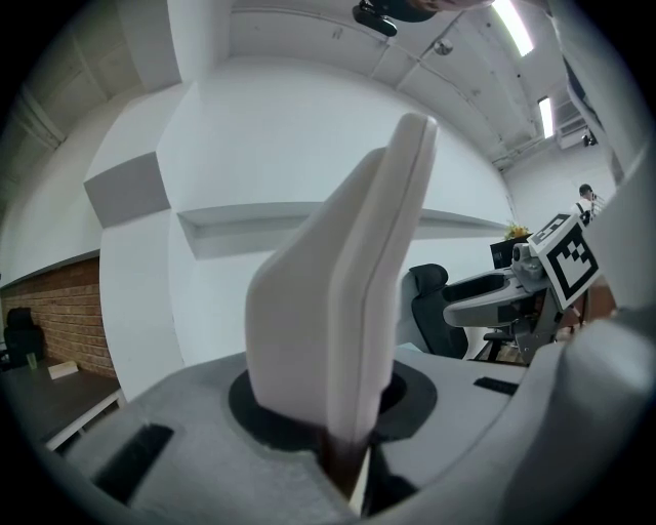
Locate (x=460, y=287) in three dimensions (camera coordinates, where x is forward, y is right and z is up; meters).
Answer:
(0.190, 0.199, -0.041)

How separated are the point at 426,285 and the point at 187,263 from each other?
1175 millimetres

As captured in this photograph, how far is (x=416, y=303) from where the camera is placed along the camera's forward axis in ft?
2.383

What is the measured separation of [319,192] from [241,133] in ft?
1.542

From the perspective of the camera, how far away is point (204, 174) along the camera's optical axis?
462 millimetres

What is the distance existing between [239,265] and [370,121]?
3.907 ft

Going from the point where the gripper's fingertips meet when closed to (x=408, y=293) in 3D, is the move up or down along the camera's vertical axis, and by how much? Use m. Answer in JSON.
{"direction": "down", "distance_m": 0.151}

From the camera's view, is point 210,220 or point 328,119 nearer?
point 210,220

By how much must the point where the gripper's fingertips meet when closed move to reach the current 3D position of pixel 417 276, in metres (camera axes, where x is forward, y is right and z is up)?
(0.679, 0.487, -0.035)

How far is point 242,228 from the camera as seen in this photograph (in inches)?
25.25

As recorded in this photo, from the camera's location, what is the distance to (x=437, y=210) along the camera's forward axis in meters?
0.874

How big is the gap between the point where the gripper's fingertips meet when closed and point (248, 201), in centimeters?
56.5

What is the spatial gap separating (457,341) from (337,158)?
4.076 ft

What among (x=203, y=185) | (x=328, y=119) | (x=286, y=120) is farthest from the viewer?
(x=328, y=119)

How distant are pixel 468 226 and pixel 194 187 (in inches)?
87.34

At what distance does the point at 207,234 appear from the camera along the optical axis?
0.586 m

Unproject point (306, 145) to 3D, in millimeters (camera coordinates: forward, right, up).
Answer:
(625, -101, 542)

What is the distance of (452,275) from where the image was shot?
3.525 ft

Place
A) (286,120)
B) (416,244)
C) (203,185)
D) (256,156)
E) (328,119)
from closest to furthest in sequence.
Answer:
(203,185) < (256,156) < (286,120) < (328,119) < (416,244)

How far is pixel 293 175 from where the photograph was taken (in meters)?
0.578

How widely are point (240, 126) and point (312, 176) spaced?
45.0cm

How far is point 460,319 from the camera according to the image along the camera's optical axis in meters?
0.133

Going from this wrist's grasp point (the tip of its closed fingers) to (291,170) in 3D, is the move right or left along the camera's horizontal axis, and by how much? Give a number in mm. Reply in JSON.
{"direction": "left", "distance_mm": 160}

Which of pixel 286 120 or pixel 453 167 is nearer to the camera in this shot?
pixel 286 120

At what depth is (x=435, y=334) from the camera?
2.260 feet

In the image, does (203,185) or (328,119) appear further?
(328,119)

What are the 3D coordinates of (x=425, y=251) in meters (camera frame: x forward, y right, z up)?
(0.998, 0.694, 0.062)
